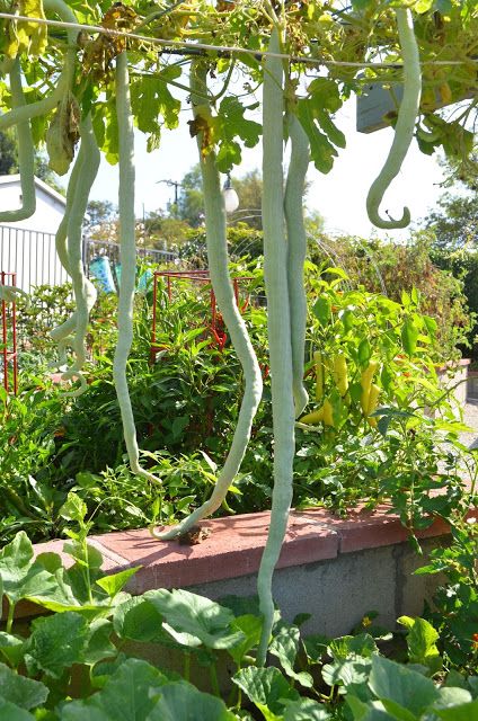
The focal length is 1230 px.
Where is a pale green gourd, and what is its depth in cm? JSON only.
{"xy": [275, 339], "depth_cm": 270.3}
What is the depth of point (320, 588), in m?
3.595
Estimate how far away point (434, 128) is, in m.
3.272
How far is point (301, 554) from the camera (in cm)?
351.4
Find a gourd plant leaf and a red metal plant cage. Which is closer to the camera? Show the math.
Gourd plant leaf: pixel (196, 616), depth ≈ 281.2 cm
Red metal plant cage: pixel (214, 311), depth ≈ 463.6 cm
Compare the depths: 281.2 < 463.6
Closer: gourd plant leaf
